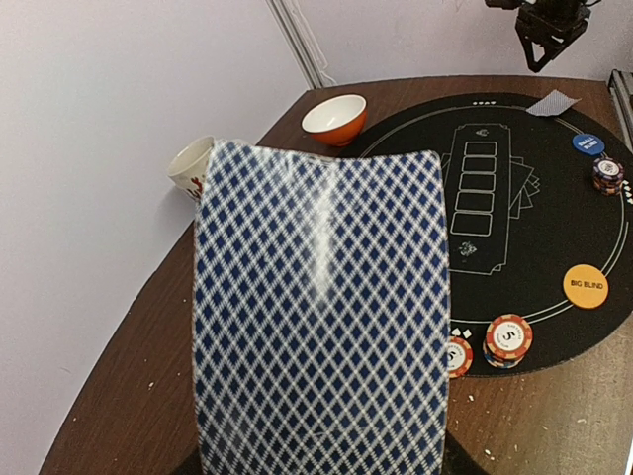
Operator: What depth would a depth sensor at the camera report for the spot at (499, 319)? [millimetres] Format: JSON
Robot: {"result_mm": 250}
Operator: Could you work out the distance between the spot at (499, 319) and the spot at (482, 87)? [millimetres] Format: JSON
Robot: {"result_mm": 476}
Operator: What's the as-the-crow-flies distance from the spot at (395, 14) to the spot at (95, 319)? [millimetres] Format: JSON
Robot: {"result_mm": 836}
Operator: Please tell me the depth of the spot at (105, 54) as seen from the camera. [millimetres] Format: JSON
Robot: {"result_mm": 412}
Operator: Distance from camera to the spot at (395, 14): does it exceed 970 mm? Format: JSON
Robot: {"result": false}
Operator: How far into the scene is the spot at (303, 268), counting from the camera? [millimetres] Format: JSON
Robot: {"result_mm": 72}
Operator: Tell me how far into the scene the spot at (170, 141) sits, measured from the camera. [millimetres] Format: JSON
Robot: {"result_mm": 552}
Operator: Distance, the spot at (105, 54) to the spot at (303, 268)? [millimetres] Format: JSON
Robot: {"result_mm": 601}
